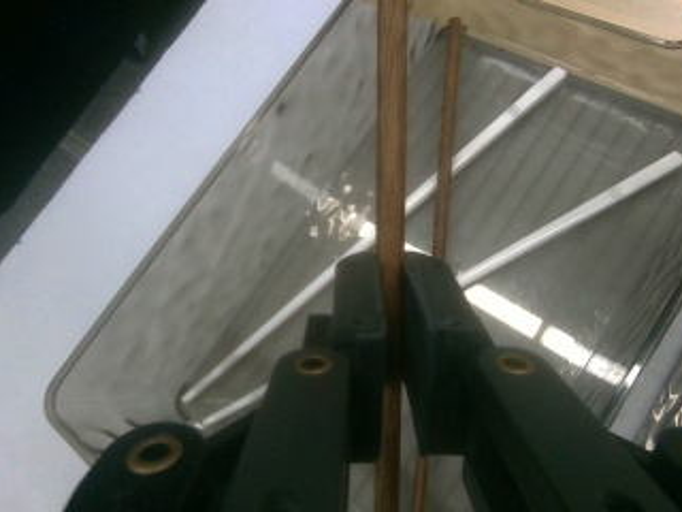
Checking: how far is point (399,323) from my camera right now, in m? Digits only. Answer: 0.093
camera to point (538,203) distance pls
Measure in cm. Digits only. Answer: 21.5
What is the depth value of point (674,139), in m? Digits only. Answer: 0.207
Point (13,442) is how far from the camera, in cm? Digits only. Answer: 25.4
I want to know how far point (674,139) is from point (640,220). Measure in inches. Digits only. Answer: 1.7
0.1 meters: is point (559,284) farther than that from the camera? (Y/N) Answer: Y
